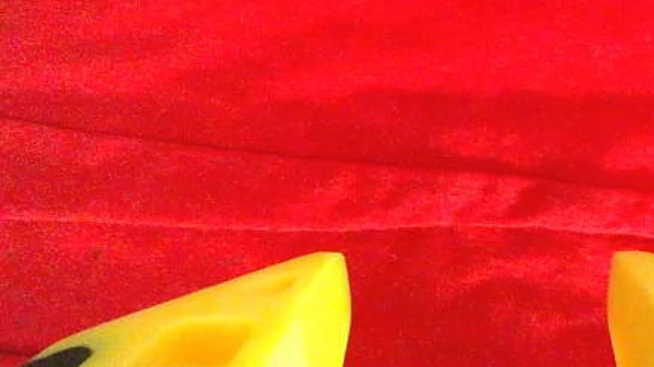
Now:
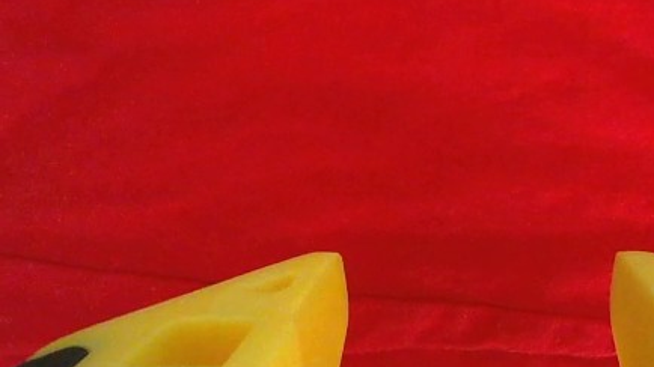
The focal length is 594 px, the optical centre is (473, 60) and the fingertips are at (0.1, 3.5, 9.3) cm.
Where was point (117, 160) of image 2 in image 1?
[111, 8]
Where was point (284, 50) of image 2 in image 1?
out of view
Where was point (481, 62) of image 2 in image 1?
out of view
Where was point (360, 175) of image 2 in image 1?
[383, 26]
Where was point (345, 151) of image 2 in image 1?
out of view
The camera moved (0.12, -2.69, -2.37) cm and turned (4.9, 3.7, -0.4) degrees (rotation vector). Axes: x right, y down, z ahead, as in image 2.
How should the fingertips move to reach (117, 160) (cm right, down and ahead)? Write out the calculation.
Same point in image 1: (111, 8)
Lens distortion: small
Corrected for the turn = (111, 8) rotated by (-4.9, -3.7, 0.4) degrees = (58, 55)
Shift in y = 55 - 160 = -105 px
Pixels from centre = 55 - 60 = -5 px
Depth = (focal length * move down - pixels from centre * move ahead) / shift = (594 * (-2.69) - (-5) * (-2.37)) / (-105) = (-1597.86 - 11.85) / (-105) = -1609.71 / (-105) = 15.3 cm
Right of the camera = (x - centre x) * depth / focal length = (117 - 473) * 15.3 / 594 = -9.2 cm
Down from the camera = (y - centre y) * depth / focal length = (160 - 60) * 15.3 / 594 = 2.6 cm
From the fingertips = (right, down, depth) - fingertips = (-9.2, 2.6, 15.3) - (0.1, 3.5, 9.3) = (-9.3, -0.9, 6.0) cm
Is that point where the fingertips would close? no
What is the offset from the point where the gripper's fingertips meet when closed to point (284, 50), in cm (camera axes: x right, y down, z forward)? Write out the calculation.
Same point in image 1: out of view, so can't triangulate
Depth by eye ~ 15.6 cm
Right of the camera = (x - centre x) * depth / focal length = (284 - 473) * 15.6 / 594 = -5.0 cm
Down from the camera = (y - centre y) * depth / focal length = (50 - 60) * 15.6 / 594 = -0.3 cm
From the fingertips = (right, down, depth) - fingertips = (-5.0, -0.3, 15.6) - (0.1, 3.5, 9.3) = (-5.1, -3.8, 6.3) cm
Is that point where the fingertips would close? no
